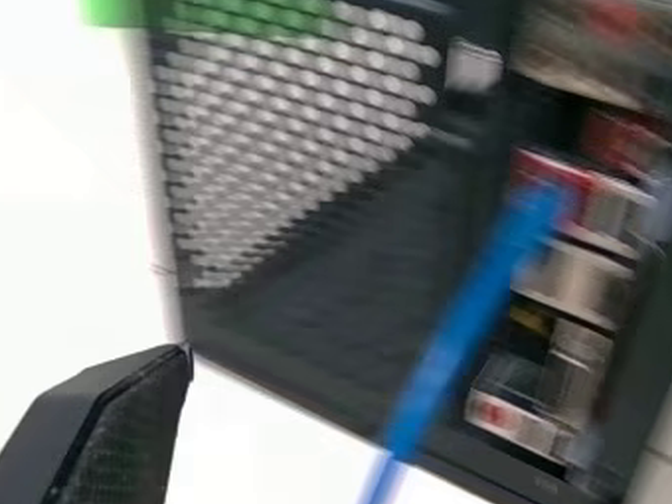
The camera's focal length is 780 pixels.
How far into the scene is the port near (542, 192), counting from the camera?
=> 7.9 inches.
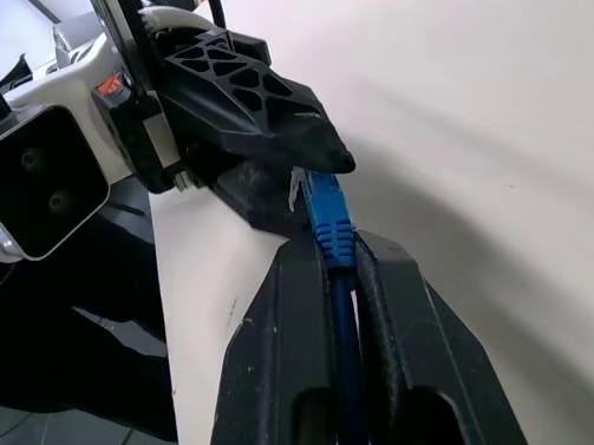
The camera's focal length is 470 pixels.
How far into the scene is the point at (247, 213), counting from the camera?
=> 6.1 inches.
